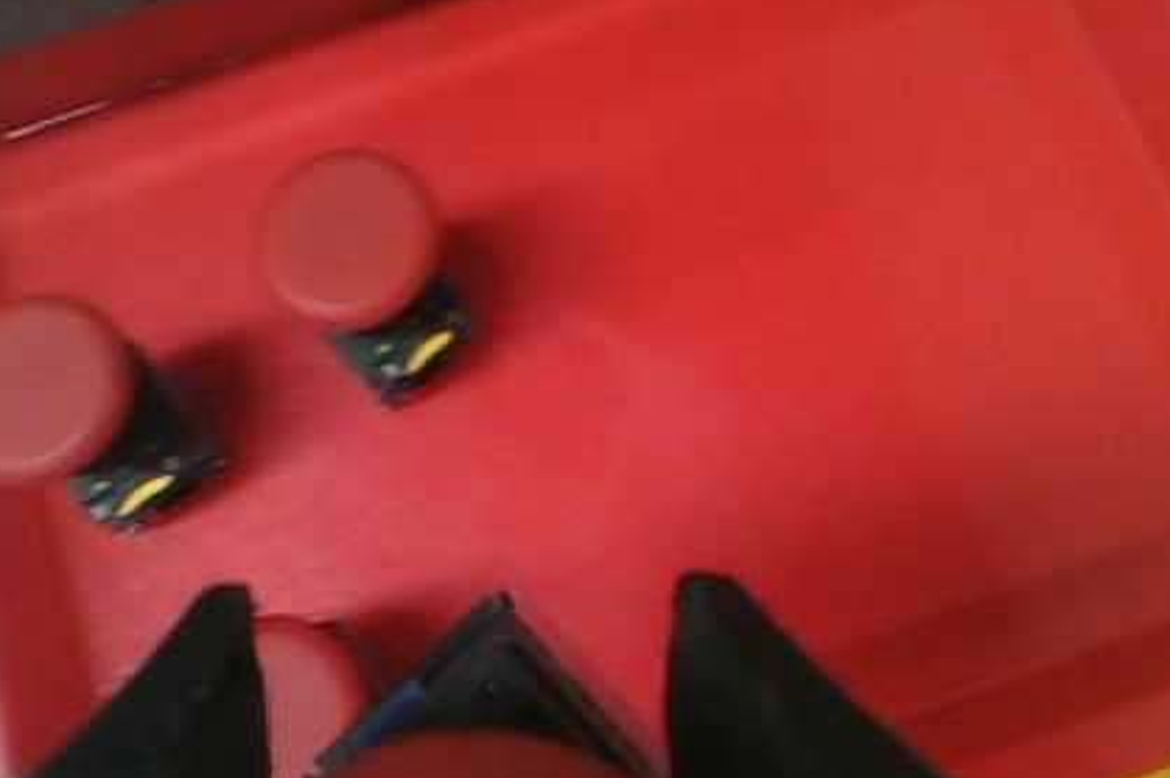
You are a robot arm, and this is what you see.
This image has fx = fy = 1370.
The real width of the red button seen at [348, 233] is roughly 35 millimetres.
